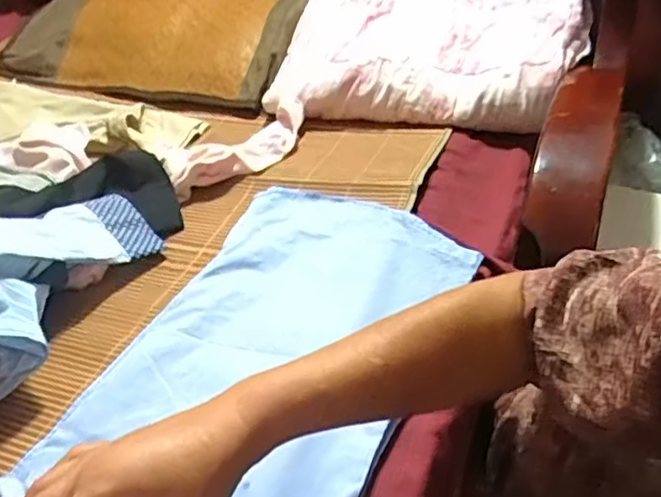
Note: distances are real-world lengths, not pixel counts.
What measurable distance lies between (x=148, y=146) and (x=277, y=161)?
0.194 meters

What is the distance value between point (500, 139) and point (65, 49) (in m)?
0.856

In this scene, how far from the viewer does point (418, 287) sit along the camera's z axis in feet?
2.091

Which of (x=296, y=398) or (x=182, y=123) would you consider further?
(x=182, y=123)

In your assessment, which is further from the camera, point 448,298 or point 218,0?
point 218,0

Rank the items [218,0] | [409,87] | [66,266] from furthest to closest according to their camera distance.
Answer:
1. [218,0]
2. [409,87]
3. [66,266]

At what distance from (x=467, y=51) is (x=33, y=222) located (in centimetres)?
60.3

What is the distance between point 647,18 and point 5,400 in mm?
1005

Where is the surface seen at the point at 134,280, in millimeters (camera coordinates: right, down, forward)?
(-220, 36, 729)

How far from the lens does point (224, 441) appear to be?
14.89 inches

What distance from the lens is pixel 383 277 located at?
649 mm

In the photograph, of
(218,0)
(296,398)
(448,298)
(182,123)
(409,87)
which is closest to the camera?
(296,398)

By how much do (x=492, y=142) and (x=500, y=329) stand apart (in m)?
0.499

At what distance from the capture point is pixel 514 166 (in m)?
0.822

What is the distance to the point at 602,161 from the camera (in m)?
0.636

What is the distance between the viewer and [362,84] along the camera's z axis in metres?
0.905

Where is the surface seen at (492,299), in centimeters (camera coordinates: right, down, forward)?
(10.8, 3.4, 42.1)

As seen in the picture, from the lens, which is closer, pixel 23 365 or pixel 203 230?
pixel 23 365

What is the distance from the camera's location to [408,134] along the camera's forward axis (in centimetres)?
85.8

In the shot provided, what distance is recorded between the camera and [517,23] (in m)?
0.944

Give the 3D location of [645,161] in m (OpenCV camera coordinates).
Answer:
(0.426, -0.117, 0.846)

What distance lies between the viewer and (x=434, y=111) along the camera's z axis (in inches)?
34.49

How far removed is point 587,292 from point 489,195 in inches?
16.05
